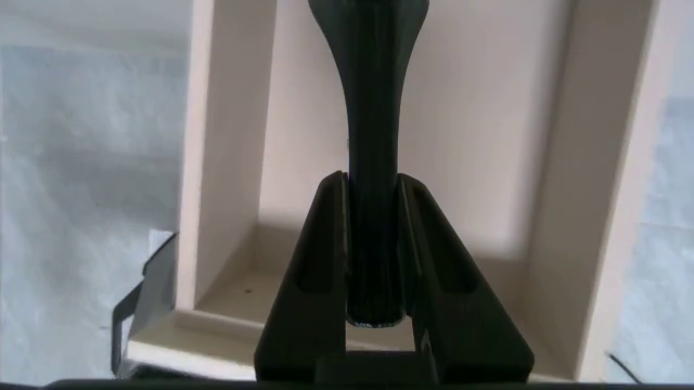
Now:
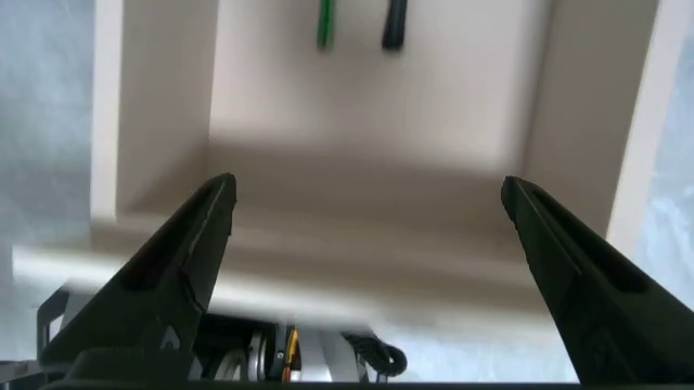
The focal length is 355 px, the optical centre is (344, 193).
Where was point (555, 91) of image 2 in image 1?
[555, 197]
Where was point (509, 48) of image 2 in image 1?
[517, 147]
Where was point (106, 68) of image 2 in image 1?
[188, 203]
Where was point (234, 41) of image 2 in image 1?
[280, 143]
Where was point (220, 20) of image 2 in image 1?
[268, 126]
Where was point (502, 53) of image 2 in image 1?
[511, 152]
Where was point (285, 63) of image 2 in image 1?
[321, 160]
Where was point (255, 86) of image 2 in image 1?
[296, 179]
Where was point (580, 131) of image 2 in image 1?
[571, 245]
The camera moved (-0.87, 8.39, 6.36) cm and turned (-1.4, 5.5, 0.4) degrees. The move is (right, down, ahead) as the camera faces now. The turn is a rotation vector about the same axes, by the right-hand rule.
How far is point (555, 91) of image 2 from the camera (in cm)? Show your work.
Same point in image 1: (555, 197)
Lens distortion: small
Without the rotation = (555, 197) rotated by (1.4, -5.5, -0.4) degrees = (511, 187)
Shift in y = 187 − 91 = 96 px
Pixels from centre = 187 − 193 = -6 px
Depth = (focal length × move down − pixels from centre × move ahead) ÷ shift = (355 × 8.39 − (-6) × 6.36) ÷ 96 = (2978.45 − (-38.16)) ÷ 96 = 3016.61 ÷ 96 = 31.4 cm
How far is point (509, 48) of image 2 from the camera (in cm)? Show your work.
Same point in image 1: (517, 147)
Lens distortion: small
Without the rotation = (517, 147) rotated by (1.4, -5.5, -0.4) degrees = (477, 139)
Shift in y = 139 − 48 = 91 px
Pixels from centre = 139 − 193 = -54 px
Depth = (focal length × move down − pixels from centre × move ahead) ÷ shift = (355 × 8.39 − (-54) × 6.36) ÷ 91 = (2978.45 − (-343.44)) ÷ 91 = 3321.89 ÷ 91 = 36.5 cm
